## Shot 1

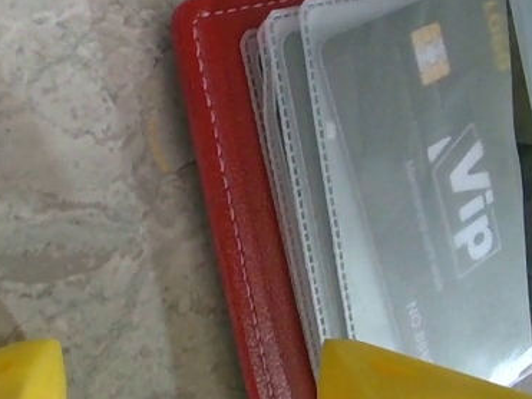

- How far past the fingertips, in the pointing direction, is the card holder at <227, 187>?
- About 0.020 meters.
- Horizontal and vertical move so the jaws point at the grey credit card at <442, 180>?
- 0.052 meters to the right, 0.018 meters up.
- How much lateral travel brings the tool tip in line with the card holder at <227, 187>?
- 0.006 meters to the right.
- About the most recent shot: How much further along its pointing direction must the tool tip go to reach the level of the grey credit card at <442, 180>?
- About 0.035 meters.
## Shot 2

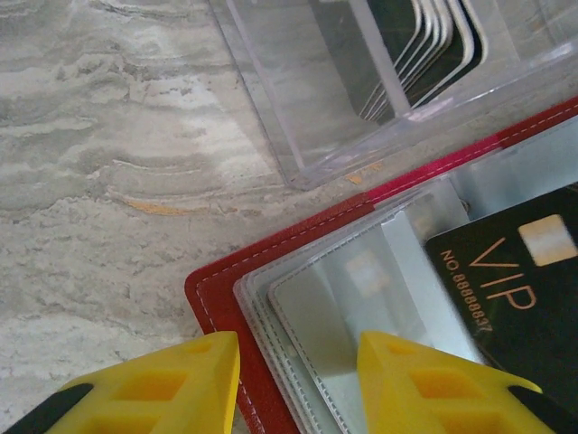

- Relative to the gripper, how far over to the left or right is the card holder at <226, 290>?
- 0.020 meters to the left.
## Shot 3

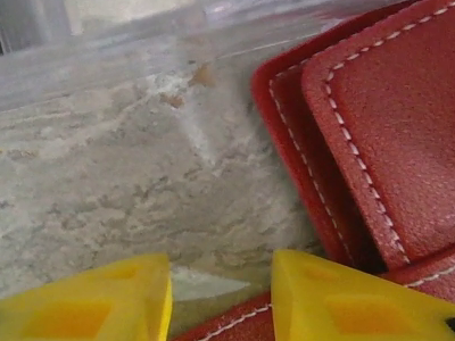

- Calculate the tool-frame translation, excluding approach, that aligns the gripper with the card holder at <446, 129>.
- 0.039 meters to the right, 0.035 meters up.
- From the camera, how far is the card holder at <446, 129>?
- About 0.076 meters.
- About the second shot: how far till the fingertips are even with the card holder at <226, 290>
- About 0.013 meters.
